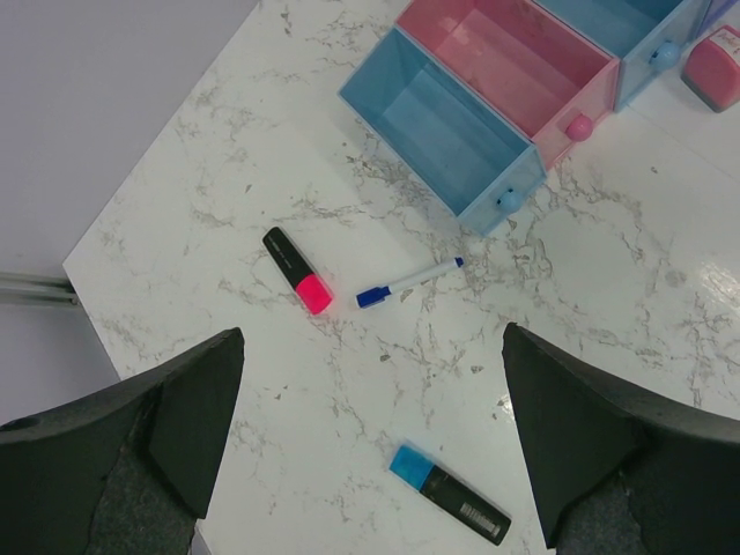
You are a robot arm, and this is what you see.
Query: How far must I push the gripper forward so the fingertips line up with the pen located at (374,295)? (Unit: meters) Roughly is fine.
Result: Approximately 0.18 meters
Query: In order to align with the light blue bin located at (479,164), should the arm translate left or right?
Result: Right
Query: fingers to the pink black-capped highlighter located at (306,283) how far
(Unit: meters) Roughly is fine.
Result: Approximately 0.31 meters
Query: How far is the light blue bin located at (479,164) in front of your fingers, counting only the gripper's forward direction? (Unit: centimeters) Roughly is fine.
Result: Approximately 26 centimeters
